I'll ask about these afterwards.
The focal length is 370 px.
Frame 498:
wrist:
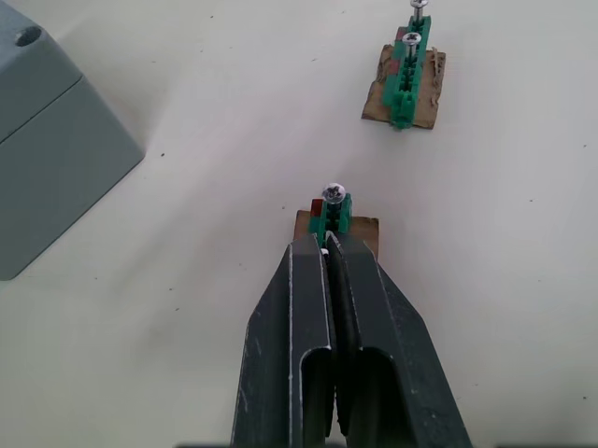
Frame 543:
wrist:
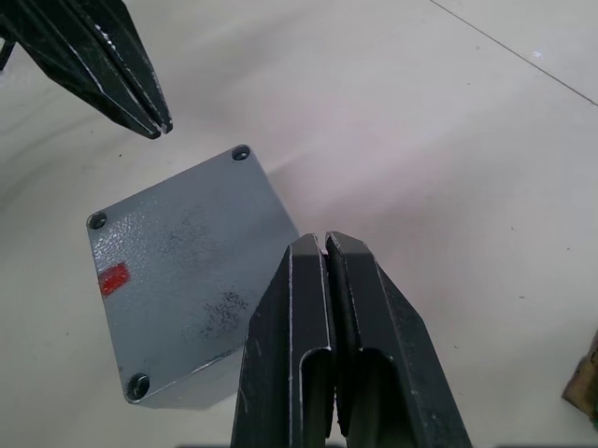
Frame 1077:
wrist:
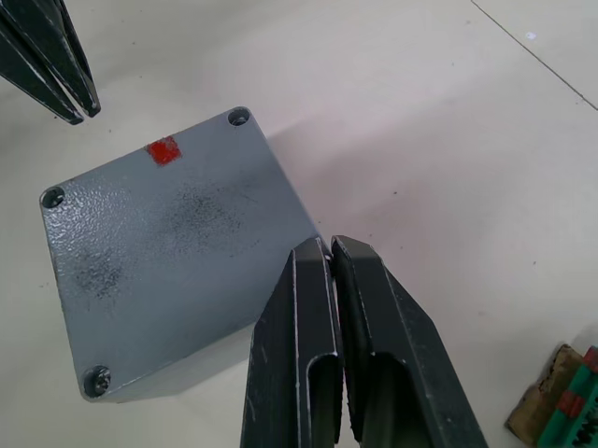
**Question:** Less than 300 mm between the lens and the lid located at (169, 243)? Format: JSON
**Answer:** {"estimate": true}

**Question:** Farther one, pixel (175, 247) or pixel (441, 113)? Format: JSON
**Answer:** {"estimate": "pixel (441, 113)"}

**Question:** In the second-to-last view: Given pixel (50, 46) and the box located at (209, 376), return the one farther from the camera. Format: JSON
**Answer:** {"estimate": "box located at (209, 376)"}

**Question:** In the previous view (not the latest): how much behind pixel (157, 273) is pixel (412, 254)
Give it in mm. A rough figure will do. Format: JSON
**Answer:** {"estimate_mm": 44}

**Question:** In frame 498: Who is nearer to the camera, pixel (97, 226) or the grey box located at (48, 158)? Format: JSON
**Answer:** {"estimate": "grey box located at (48, 158)"}

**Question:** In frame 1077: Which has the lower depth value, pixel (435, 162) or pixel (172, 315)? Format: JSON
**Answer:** {"estimate": "pixel (172, 315)"}

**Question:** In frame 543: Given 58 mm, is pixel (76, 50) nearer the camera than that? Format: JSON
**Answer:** {"estimate": false}

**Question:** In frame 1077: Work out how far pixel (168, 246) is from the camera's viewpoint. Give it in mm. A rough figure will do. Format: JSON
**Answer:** {"estimate_mm": 111}

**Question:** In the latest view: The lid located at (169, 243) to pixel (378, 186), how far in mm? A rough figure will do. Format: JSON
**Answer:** {"estimate_mm": 101}

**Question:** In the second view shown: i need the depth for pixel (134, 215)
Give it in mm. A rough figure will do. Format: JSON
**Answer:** {"estimate_mm": 143}

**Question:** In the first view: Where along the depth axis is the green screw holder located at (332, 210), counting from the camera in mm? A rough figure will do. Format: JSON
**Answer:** {"estimate_mm": 116}

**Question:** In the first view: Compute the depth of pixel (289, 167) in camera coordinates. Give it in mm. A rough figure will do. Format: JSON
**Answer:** {"estimate_mm": 139}

